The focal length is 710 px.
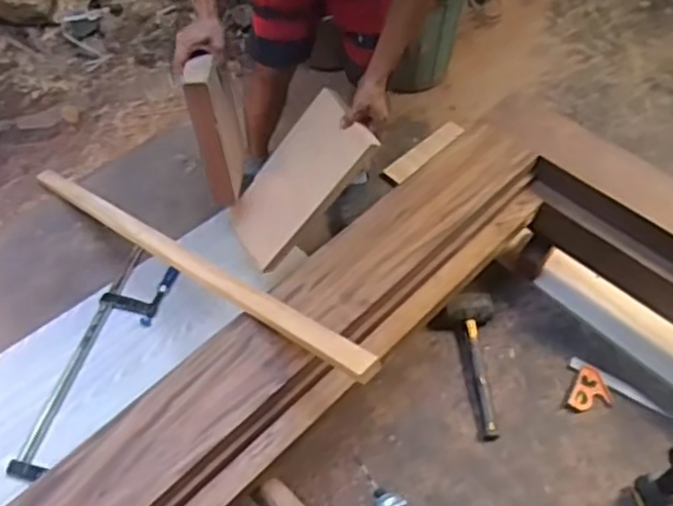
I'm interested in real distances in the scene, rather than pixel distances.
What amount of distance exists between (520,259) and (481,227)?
0.31 metres

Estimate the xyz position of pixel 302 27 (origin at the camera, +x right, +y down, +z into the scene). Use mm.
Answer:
(-83, -546, 1705)

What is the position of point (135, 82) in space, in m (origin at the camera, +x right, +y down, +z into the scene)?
(-0.757, -0.643, 2.649)

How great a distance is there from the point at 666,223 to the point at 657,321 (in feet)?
0.98

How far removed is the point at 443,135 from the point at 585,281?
0.63m

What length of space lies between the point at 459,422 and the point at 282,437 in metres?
0.48

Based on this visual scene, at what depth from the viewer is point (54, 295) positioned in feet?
6.05

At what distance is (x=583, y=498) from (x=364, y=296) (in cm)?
66.8

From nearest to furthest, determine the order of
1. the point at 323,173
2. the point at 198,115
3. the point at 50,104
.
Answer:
1. the point at 198,115
2. the point at 323,173
3. the point at 50,104

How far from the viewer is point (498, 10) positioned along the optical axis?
2.65 m

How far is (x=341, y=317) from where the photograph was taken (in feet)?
4.54

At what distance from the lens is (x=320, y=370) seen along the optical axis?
51.13 inches

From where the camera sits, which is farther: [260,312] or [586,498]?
[586,498]

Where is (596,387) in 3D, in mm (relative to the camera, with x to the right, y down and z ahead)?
(611, 316, 1689)

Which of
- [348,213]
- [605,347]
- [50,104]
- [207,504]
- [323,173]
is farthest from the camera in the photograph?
[50,104]

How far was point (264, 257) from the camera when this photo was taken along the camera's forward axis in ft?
5.45

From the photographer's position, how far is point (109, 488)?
118.8 cm

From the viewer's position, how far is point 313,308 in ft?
4.57

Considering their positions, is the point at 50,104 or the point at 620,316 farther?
the point at 50,104

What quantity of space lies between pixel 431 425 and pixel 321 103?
2.509 feet

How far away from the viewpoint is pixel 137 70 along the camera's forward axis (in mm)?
2697

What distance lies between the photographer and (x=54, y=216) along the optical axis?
79.39 inches

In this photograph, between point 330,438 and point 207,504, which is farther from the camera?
point 330,438
